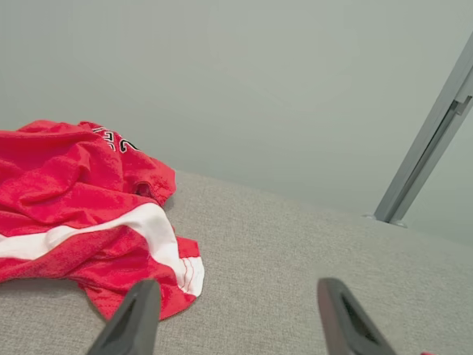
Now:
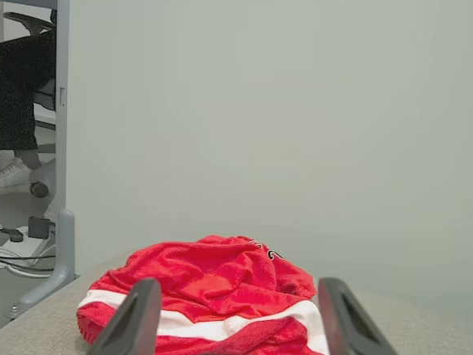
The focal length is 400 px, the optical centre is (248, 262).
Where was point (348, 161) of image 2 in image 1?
[229, 30]
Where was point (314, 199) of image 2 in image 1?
[192, 76]
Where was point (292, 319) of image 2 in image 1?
[126, 227]
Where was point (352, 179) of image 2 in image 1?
[235, 52]
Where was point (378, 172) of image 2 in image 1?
[264, 46]
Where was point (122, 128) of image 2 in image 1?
out of view
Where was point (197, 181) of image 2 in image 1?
[47, 50]
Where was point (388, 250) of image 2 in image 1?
[275, 138]
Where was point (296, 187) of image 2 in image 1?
[170, 60]
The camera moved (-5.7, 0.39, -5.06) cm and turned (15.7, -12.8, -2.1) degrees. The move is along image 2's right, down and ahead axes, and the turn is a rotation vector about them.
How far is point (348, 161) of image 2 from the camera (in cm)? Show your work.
Same point in image 1: (229, 30)
Lens distortion: small
Without the rotation = (229, 30) rotated by (-15.7, 12.8, 2.1) degrees = (323, 158)
Disparity in x = 323 - 348 = -25 px
Pixels from centre = 323 - 248 = 75 px
Depth = (focal length * move right - pixels from centre * move ahead) / disparity = (400 * (-5.7) - 75 * (-5.06)) / (-25) = (-2280 - (-379.5)) / (-25) = -1900.5 / (-25) = 76.0 cm
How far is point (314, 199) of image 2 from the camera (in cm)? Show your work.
Same point in image 1: (192, 76)
Lens distortion: small
Without the rotation = (192, 76) rotated by (-15.7, 12.8, 2.1) degrees = (288, 198)
Disparity in x = 288 - 314 = -26 px
Pixels from centre = 288 - 248 = 40 px
Depth = (focal length * move right - pixels from centre * move ahead) / disparity = (400 * (-5.7) - 40 * (-5.06)) / (-26) = (-2280 - (-202.4)) / (-26) = -2077.6 / (-26) = 79.9 cm
